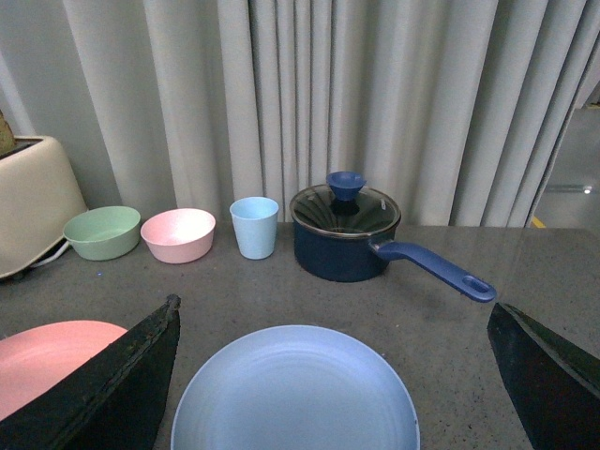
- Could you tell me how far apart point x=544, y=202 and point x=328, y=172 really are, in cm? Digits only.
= 41.7
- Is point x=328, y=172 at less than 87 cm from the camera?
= yes
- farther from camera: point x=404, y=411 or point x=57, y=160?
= point x=57, y=160
